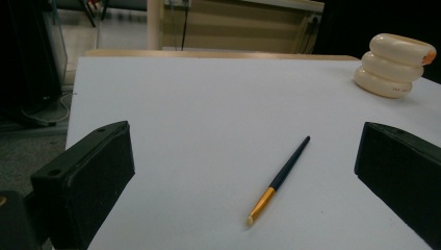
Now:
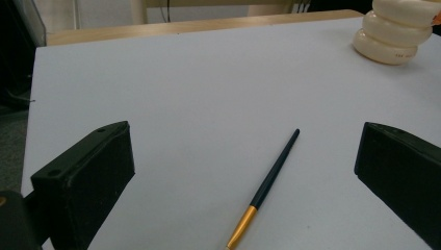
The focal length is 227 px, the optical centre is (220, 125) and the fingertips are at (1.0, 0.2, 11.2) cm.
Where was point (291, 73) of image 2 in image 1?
[300, 96]
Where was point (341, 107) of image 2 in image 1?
[346, 125]
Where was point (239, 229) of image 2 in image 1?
[261, 203]
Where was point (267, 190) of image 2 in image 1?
[283, 178]
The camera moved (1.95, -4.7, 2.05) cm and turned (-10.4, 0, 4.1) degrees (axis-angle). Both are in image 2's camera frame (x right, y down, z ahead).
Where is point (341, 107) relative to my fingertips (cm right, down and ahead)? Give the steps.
In image 1: (346, 125)
Lens distortion: small
Corrected for the turn = (346, 125) rotated by (10.4, 0, -4.1) degrees = (347, 74)
Shift in y = 74 − 107 = -33 px
Pixels from centre = 74 − 125 = -51 px
Depth = (focal length × move down − pixels from centre × move ahead) ÷ shift = (227 × (-4.7) − (-51) × 2.05) ÷ (-33) = (-1066.9 − (-104.55)) ÷ (-33) = -962.35 ÷ (-33) = 29.2 cm
Right of the camera ≈ 15.7 cm
Down from the camera ≈ -2.2 cm
Offset = (right, down, depth) − fingertips = (15.7, -2.2, 29.2) − (1.0, 0.2, 11.2) = (14.7, -2.4, 18.0) cm
Is that point where the fingertips would close? no
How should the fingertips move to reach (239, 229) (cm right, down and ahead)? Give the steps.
In image 1: (261, 203)
Lens distortion: small
Corrected for the turn = (261, 203) rotated by (10.4, 0, -4.1) degrees = (263, 156)
Shift in y = 156 − 229 = -73 px
Pixels from centre = 156 − 125 = 31 px
Depth = (focal length × move down − pixels from centre × move ahead) ÷ shift = (227 × (-4.7) − 31 × 2.05) ÷ (-73) = (-1066.9 − 63.55) ÷ (-73) = -1130.45 ÷ (-73) = 15.5 cm
Right of the camera = (x − centre x) × depth ÷ focal length = (239 − 220) × 15.5 ÷ 227 = 1.3 cm
Down from the camera = (y − centre y) × depth ÷ focal length = (229 − 125) × 15.5 ÷ 227 = 7.1 cm
Offset = (right, down, depth) − fingertips = (1.3, 7.1, 15.5) − (1.0, 0.2, 11.2) = (0.3, 6.9, 4.3) cm
Is that point where the fingertips would close? no
